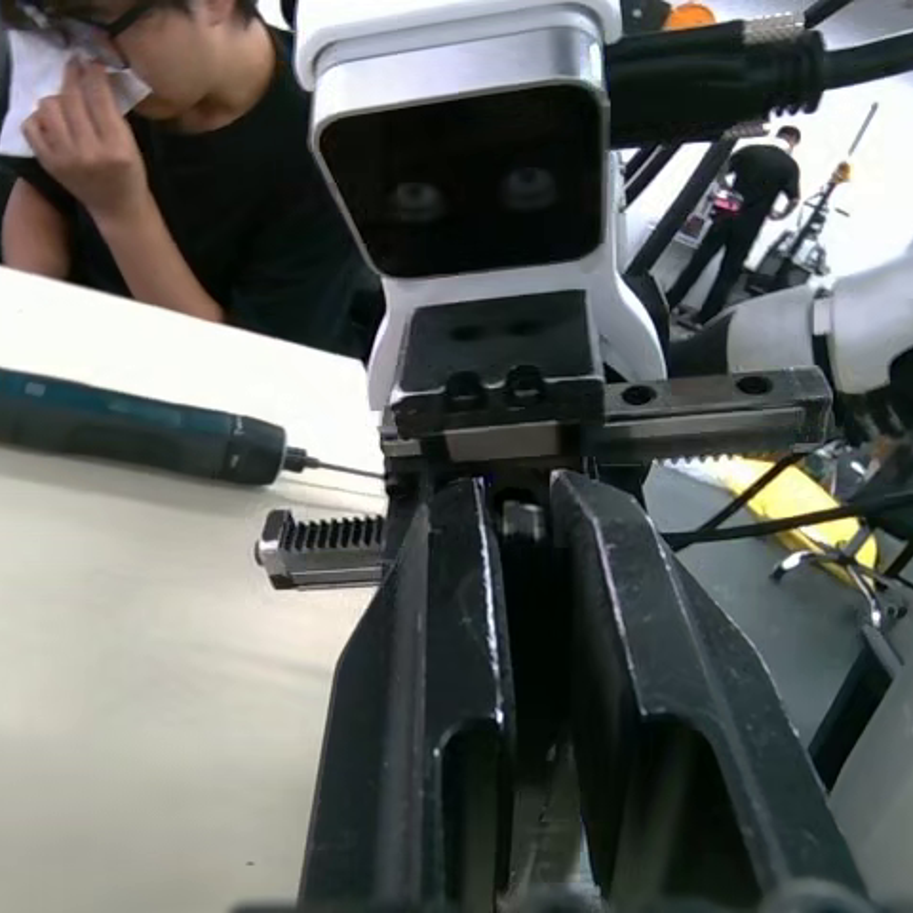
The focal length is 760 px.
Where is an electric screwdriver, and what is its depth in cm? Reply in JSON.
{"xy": [96, 425], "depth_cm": 39.0}
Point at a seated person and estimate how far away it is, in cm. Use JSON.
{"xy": [193, 170], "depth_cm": 85.3}
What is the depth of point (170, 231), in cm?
86.5
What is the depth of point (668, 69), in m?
0.123
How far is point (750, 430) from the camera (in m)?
0.129
